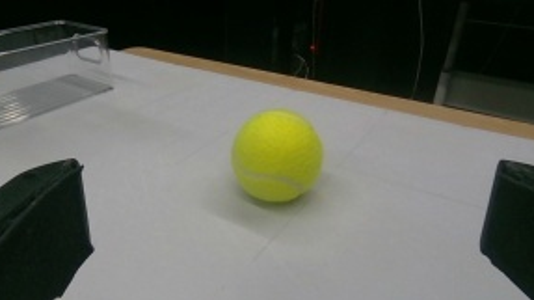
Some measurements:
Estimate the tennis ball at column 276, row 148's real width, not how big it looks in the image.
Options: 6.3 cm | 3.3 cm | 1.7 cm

6.3 cm

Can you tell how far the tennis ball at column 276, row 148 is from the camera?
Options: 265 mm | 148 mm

265 mm

